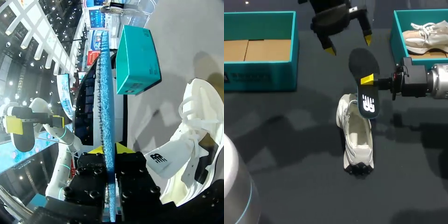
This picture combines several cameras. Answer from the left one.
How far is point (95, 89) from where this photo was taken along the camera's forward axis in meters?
2.650

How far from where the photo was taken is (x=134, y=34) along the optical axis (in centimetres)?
34.4

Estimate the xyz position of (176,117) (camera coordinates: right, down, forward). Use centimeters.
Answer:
(20.8, 2.0, 27.3)

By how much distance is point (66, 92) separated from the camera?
5795mm

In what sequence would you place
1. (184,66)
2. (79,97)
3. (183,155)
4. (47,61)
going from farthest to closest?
(47,61) > (79,97) > (184,66) > (183,155)

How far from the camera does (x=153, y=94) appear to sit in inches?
16.89

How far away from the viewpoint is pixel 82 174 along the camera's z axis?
2.44 inches

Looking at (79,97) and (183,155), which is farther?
(79,97)

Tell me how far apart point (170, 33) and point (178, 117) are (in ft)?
0.989

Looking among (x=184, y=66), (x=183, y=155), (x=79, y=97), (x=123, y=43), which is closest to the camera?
(x=183, y=155)

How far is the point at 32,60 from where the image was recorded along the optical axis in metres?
3.556

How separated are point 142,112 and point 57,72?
22.991 ft

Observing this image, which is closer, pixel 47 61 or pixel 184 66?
pixel 184 66

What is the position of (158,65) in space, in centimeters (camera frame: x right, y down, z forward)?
(19.9, -19.4, 35.1)

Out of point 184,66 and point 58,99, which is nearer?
point 184,66

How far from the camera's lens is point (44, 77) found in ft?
15.819

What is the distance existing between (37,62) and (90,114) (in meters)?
4.858

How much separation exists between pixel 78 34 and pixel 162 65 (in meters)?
8.435

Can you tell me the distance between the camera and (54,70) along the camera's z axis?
5582 mm

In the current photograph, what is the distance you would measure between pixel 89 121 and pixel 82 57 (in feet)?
19.069

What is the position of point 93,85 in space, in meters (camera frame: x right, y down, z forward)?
(-0.523, -0.745, 2.703)

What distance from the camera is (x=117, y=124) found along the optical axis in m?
2.669

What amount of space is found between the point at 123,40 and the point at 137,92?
1.115 ft
